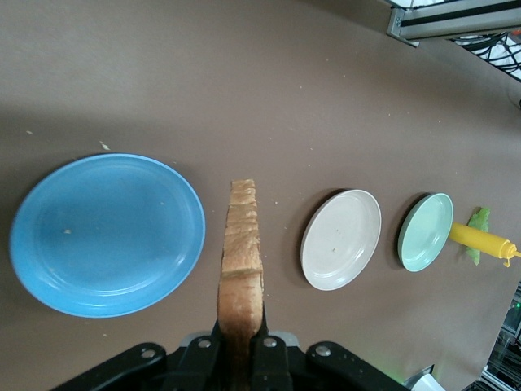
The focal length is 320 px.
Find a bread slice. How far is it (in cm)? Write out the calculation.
Location: (239, 301)
Edges: (219, 284), (262, 284)
Span in pixels = 262 − 219 = 43 px
Physical span ≈ 1.7 cm
Distance = focal length × physical span / span in pixels = 320 × 1.7 / 43 = 12.7 cm
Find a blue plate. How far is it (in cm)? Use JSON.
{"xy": [107, 232], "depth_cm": 36.1}
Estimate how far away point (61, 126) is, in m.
0.31
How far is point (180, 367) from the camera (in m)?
0.10
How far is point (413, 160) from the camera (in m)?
0.65
